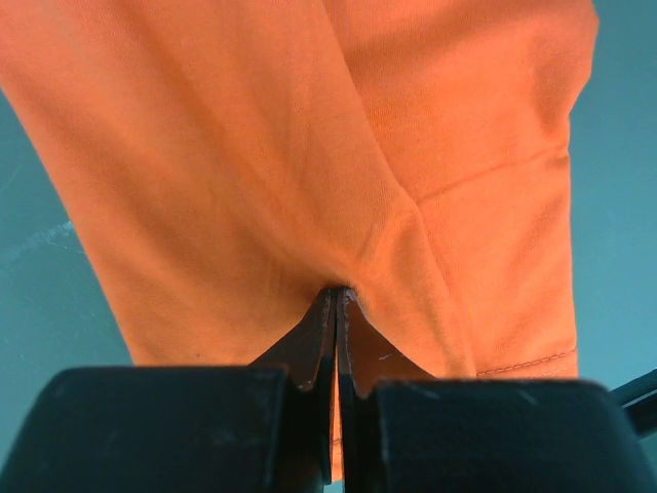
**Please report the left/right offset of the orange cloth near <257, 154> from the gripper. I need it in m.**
left by 0.026 m

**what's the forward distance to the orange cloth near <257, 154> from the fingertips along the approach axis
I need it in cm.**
2.4 cm

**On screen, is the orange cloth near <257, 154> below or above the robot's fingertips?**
above

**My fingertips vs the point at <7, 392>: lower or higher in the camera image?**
higher

